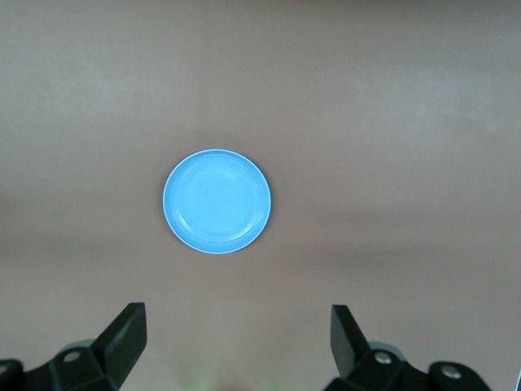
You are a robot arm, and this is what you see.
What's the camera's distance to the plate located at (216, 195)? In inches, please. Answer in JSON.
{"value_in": 23.3}

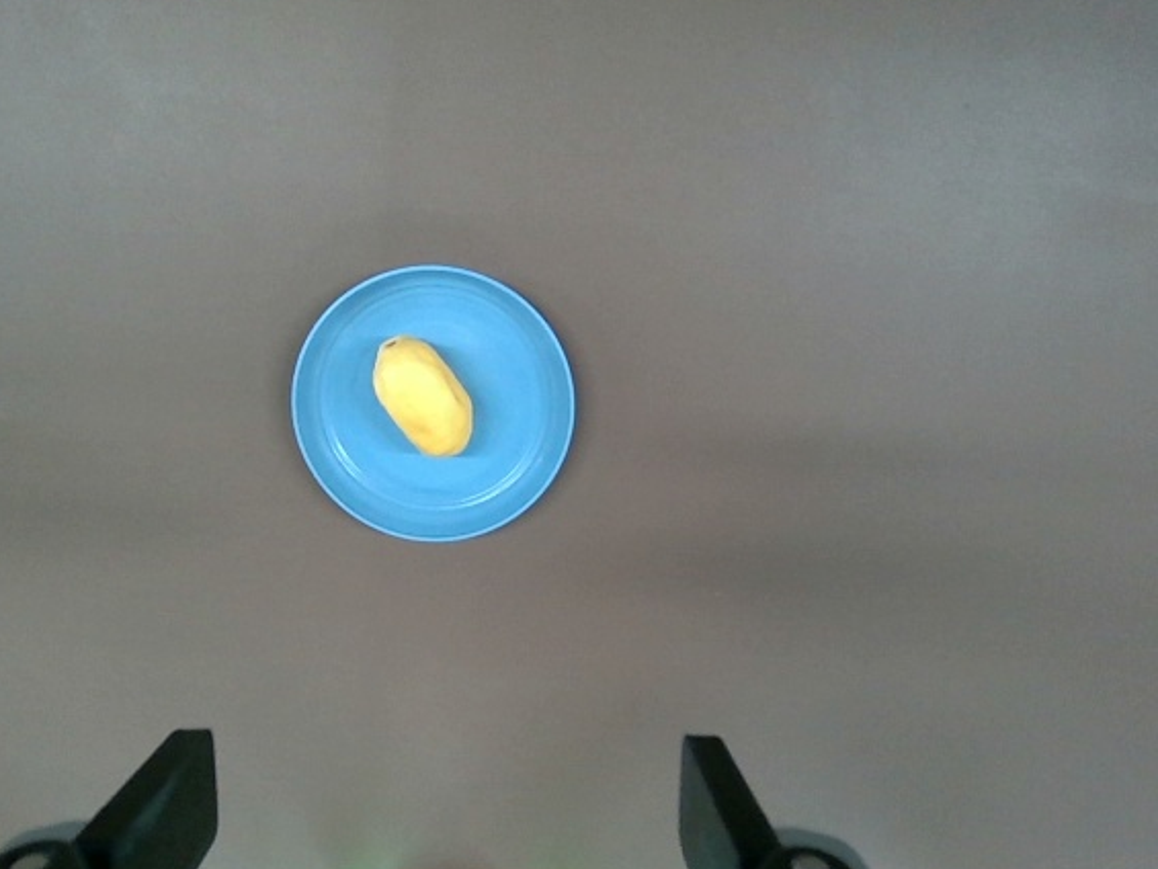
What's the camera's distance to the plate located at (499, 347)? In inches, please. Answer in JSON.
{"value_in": 22.0}

